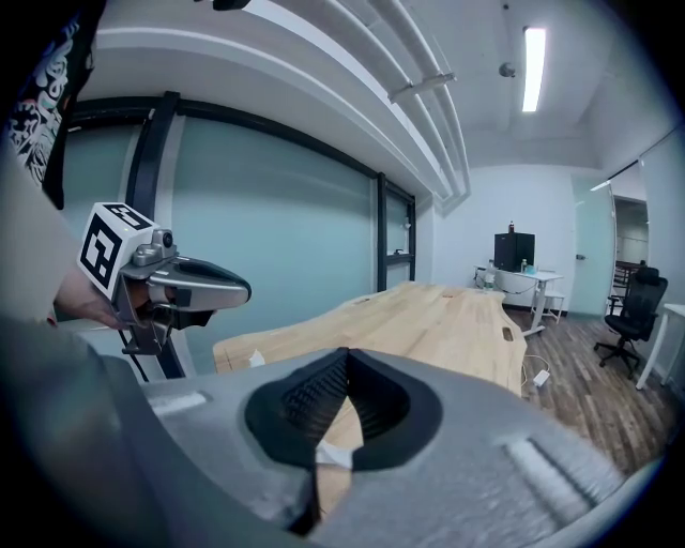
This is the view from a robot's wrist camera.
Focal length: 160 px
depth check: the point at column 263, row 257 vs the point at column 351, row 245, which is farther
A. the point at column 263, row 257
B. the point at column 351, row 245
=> B. the point at column 351, row 245
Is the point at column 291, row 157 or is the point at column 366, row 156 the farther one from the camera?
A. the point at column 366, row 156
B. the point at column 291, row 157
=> A. the point at column 366, row 156
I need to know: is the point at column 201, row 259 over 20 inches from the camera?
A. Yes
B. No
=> A. Yes
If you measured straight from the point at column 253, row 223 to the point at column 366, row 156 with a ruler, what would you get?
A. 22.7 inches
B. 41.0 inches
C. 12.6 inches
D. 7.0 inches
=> B. 41.0 inches
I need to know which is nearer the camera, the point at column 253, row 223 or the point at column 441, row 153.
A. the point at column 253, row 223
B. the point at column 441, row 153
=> A. the point at column 253, row 223
